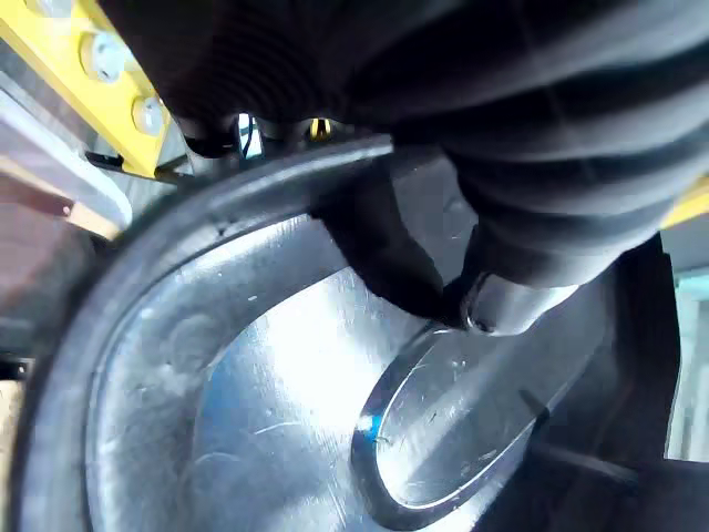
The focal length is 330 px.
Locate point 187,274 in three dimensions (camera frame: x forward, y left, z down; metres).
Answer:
(0.085, 0.044, -0.001)

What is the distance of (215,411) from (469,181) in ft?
0.292

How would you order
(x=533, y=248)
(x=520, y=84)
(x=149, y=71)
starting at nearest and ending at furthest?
(x=520, y=84)
(x=533, y=248)
(x=149, y=71)

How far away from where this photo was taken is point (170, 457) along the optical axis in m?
0.086

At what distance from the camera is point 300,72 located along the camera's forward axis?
2.56 inches

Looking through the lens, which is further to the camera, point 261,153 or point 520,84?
point 261,153

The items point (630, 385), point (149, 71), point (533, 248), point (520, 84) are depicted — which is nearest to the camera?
point (520, 84)

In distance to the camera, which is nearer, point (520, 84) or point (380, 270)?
point (520, 84)

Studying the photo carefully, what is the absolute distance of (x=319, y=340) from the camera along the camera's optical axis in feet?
0.336

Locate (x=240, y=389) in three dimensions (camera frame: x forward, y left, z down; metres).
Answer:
(0.098, 0.035, 0.033)

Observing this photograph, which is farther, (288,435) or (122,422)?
(288,435)

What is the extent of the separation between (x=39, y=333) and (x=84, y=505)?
3.8 centimetres

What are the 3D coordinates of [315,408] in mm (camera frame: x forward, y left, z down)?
(106, 15, 41)

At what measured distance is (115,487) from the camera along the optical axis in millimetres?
74

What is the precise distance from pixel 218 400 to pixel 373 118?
8.4 cm

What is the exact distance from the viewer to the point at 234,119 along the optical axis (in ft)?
0.270

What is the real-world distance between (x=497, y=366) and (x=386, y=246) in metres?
0.095

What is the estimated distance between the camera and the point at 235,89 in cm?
6.6

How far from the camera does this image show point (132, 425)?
7.8 cm

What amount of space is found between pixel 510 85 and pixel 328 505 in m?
0.130

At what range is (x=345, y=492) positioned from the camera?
4.58 inches

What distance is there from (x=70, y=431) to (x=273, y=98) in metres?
0.077

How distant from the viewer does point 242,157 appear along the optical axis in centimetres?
8.4
